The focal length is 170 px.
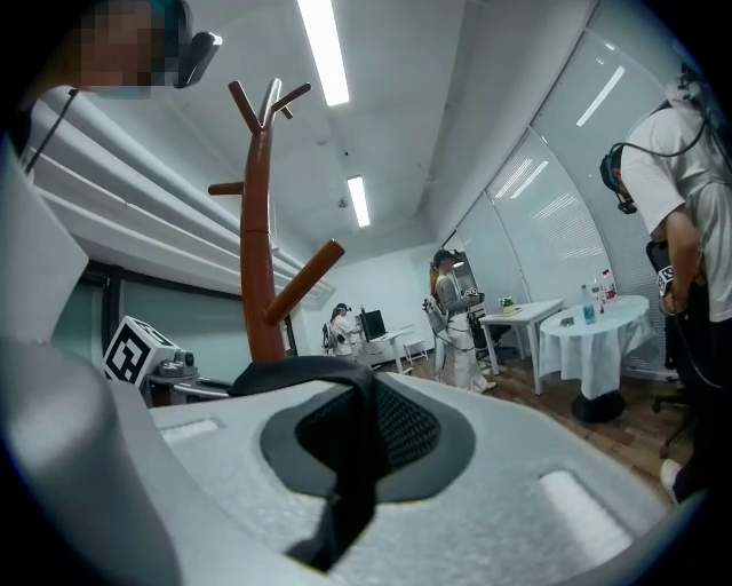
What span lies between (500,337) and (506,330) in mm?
147

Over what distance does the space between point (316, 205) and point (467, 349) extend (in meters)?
3.280

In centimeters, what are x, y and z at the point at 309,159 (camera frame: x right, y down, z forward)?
(-85.1, -180.9, 204.0)

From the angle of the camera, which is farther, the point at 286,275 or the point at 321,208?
the point at 321,208

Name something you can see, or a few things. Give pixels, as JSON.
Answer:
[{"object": "round white-clothed table", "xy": [595, 343]}]

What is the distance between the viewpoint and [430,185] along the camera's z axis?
348.5cm

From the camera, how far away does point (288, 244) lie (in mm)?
3118

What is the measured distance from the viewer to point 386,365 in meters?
3.711

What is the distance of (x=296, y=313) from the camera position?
3229 millimetres

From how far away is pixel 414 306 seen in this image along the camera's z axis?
4.001 m

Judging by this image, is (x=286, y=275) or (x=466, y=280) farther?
(x=466, y=280)

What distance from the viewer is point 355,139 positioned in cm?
197.1

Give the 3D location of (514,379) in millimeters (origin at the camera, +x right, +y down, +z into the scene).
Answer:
(1678, 1064, 1530)

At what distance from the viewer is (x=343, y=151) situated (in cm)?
212.5

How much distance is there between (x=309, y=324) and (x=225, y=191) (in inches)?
136.20

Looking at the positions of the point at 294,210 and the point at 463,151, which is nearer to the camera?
the point at 463,151

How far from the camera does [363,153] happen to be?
225.4cm

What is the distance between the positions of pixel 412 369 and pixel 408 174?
371.1 centimetres
